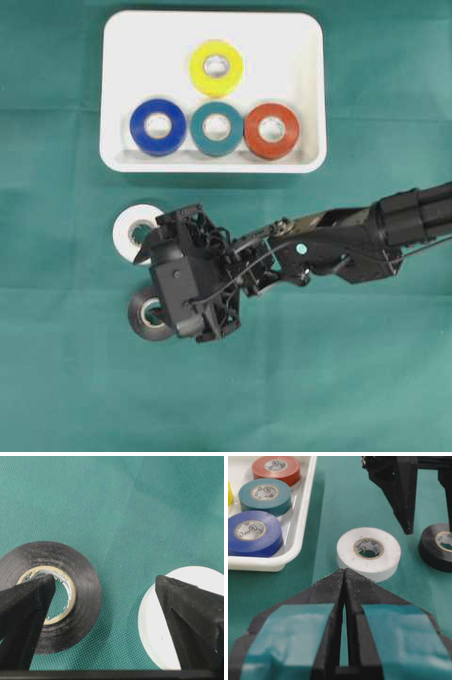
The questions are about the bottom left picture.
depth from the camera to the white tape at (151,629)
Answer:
7.5 inches
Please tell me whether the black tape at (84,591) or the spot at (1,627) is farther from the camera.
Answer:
The black tape at (84,591)
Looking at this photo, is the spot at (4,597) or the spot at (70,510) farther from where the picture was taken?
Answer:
The spot at (70,510)
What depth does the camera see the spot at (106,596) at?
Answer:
8.3 inches
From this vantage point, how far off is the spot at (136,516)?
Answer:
9.1 inches
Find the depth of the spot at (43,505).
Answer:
8.7 inches
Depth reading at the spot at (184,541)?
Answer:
9.2 inches
